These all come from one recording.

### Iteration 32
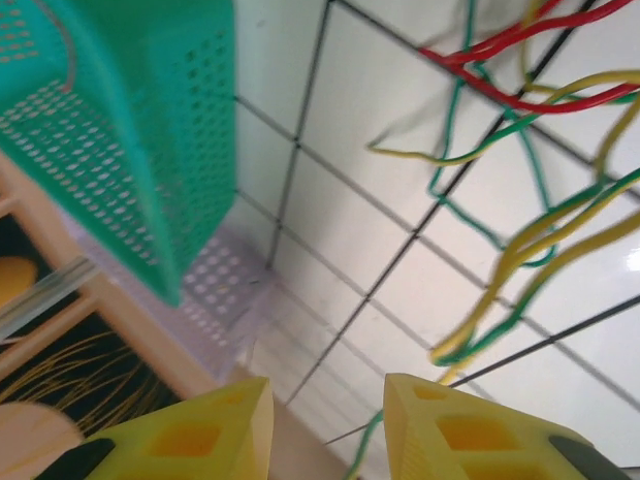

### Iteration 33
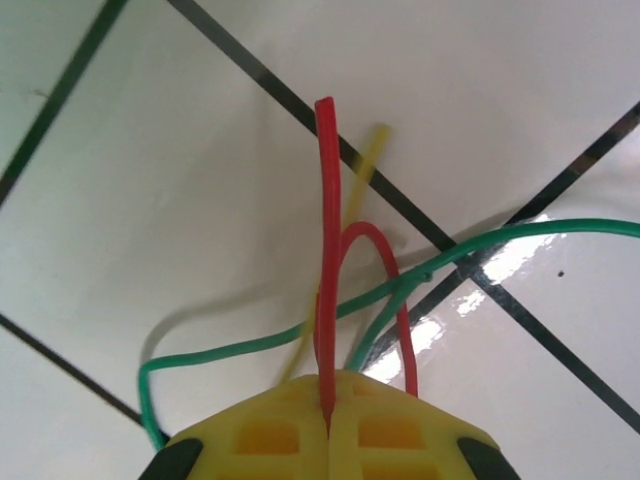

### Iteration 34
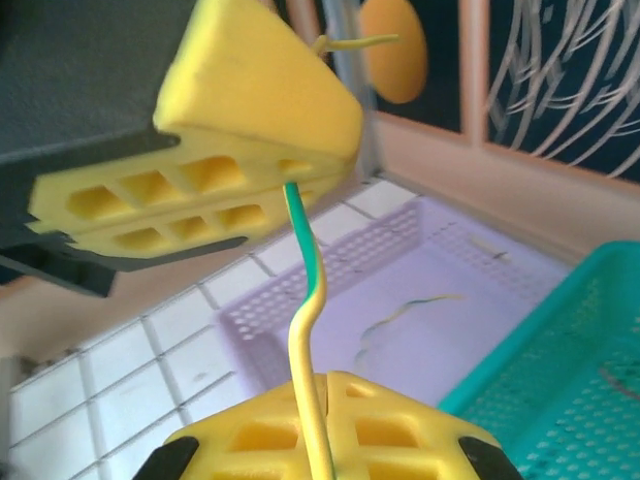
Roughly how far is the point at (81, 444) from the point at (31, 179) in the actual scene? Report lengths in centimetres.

Looks like 55.1cm.

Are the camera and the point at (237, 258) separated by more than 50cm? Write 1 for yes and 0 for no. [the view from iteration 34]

1

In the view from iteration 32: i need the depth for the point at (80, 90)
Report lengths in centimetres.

Roughly 43.0cm.

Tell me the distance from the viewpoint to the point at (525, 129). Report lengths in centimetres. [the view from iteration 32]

Its depth is about 17.4cm.

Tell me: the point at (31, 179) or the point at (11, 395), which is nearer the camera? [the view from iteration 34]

That would be the point at (31, 179).

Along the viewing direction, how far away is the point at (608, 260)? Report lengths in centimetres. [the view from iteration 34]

It's 39.3cm away.

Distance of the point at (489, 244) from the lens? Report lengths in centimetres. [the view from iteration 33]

That's 9.9cm.

